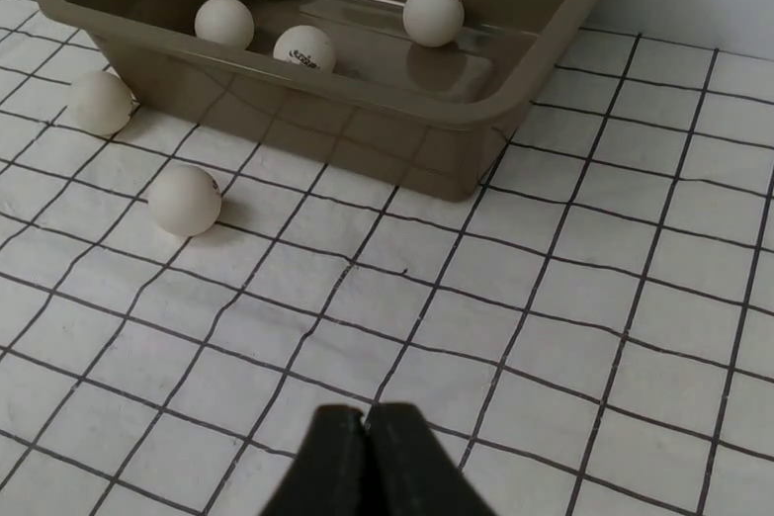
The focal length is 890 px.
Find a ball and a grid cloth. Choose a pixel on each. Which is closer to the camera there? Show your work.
Ball: pixel (431, 9), depth ≈ 59.5 cm
Grid cloth: pixel (5, 383), depth ≈ 46.5 cm
Comparison: 46.5 < 59.5
Closer to the camera: grid cloth
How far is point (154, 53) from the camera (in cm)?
53.3
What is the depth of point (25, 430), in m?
0.442
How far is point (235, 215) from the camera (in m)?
0.532
